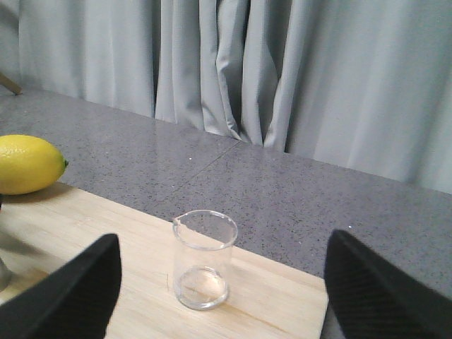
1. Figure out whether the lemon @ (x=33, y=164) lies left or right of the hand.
Left.
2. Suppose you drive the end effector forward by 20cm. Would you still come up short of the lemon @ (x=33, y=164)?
Yes.
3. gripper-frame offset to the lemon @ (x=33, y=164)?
19.7cm to the left / 5.7cm down / 23.9cm forward.
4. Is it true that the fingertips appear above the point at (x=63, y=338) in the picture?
Yes.
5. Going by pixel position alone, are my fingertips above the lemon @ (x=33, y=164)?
No.
